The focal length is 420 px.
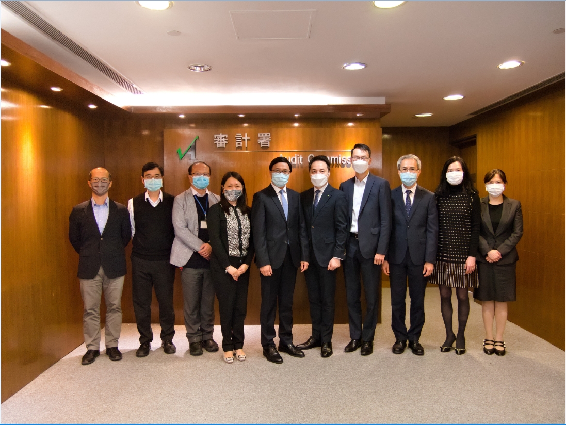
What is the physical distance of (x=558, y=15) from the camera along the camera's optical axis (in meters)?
2.81

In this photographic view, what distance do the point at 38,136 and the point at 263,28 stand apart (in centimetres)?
231

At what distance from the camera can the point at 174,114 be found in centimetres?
498

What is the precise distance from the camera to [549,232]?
183 inches

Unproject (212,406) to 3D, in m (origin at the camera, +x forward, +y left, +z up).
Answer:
(3.10, 0.52, -1.43)

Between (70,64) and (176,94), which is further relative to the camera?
(176,94)

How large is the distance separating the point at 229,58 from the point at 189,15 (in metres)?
0.87

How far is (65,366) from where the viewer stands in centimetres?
388

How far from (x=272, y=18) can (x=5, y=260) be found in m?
2.71

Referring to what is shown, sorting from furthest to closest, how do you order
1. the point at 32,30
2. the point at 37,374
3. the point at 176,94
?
the point at 176,94
the point at 37,374
the point at 32,30

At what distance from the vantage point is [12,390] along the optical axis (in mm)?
3305

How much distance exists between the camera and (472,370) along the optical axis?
12.3ft

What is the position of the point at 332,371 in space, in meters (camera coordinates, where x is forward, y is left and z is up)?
(3.72, -0.44, -1.41)

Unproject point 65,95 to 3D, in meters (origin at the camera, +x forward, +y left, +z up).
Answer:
(4.00, 2.07, 1.12)

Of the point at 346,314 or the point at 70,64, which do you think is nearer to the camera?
the point at 70,64

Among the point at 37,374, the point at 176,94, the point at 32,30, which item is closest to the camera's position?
the point at 32,30

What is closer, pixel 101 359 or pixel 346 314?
pixel 101 359

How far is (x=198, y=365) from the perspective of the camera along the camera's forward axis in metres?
3.88

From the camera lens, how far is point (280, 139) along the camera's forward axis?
5.14 metres

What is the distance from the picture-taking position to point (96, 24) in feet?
9.48

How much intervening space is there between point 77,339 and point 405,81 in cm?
436

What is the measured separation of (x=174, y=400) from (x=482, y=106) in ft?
16.7

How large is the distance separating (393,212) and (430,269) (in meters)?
0.64
